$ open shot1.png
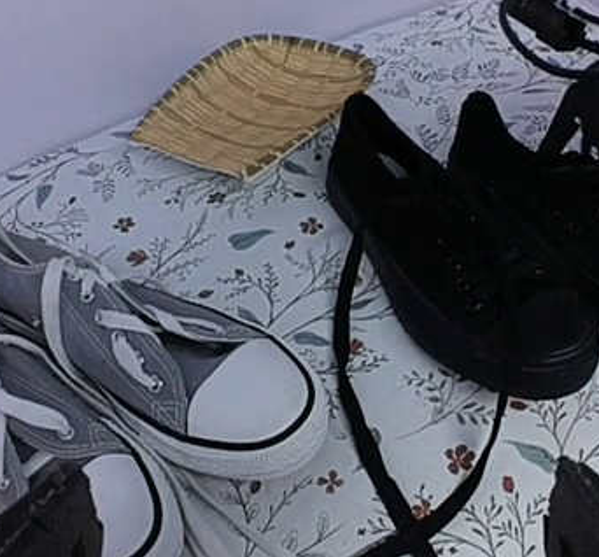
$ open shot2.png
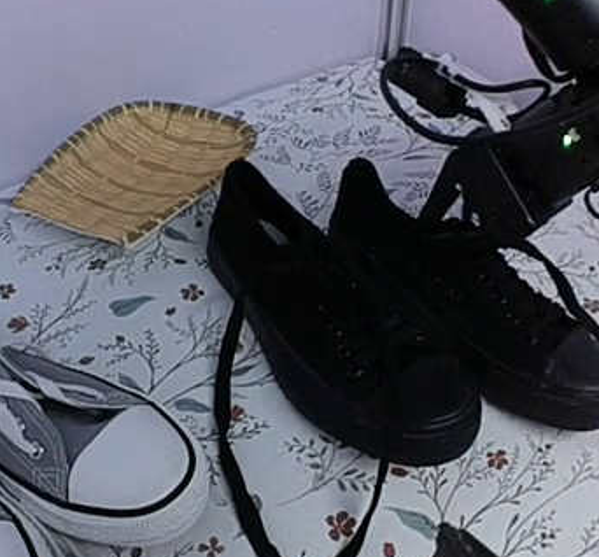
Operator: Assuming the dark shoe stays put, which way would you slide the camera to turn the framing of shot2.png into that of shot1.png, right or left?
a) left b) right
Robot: a) left
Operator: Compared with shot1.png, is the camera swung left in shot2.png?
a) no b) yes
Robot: a) no
